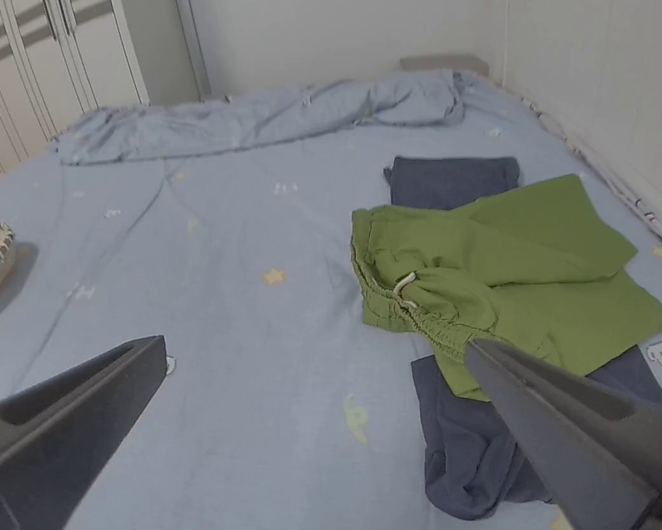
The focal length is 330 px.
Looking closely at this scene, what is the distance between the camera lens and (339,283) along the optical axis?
1.502 feet

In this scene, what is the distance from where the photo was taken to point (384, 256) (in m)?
0.431

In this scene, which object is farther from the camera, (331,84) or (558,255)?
(331,84)

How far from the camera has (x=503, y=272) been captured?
1.278 ft

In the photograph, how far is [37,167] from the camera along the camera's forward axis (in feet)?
3.084

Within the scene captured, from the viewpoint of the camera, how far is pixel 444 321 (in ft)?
1.079

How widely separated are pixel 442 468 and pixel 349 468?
3.22 inches

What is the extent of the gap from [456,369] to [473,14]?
5.967ft

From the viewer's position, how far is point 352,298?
1.433ft

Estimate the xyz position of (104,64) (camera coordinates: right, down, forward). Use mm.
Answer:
(-1065, -877, 1127)

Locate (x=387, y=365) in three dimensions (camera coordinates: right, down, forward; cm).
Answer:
(6.1, 11.1, 36.4)

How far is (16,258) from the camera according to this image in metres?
0.538

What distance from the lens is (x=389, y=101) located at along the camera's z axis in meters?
0.840

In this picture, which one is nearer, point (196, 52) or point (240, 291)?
point (240, 291)

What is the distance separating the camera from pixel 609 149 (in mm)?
565

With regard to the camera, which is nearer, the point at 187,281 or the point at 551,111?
the point at 187,281

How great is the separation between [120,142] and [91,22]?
77.3 centimetres

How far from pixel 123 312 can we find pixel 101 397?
1.489 feet

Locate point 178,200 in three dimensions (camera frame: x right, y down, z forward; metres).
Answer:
(-0.329, -0.130, 0.656)

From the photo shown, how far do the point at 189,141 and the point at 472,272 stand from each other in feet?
2.694

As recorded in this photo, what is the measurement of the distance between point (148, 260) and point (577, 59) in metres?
1.024

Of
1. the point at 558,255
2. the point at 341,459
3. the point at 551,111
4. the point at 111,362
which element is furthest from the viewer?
the point at 551,111

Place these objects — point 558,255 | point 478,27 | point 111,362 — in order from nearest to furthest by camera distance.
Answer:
point 111,362
point 558,255
point 478,27
